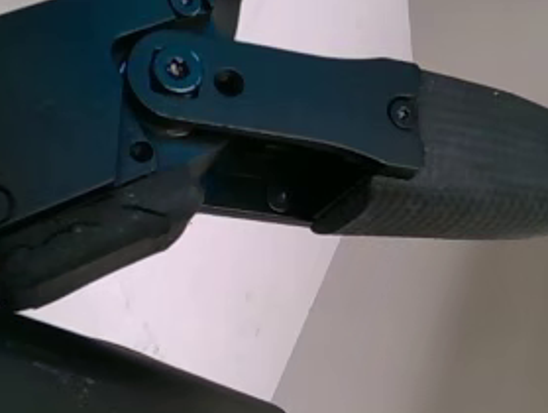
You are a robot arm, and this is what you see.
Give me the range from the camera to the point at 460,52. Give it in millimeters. 1514 millimeters
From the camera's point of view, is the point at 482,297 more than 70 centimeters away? yes
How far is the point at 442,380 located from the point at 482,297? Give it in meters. 0.146 meters
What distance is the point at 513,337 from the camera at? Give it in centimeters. 110.8 centimeters
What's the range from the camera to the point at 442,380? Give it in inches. 43.2 inches
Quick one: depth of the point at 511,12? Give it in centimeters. 156.7 centimeters
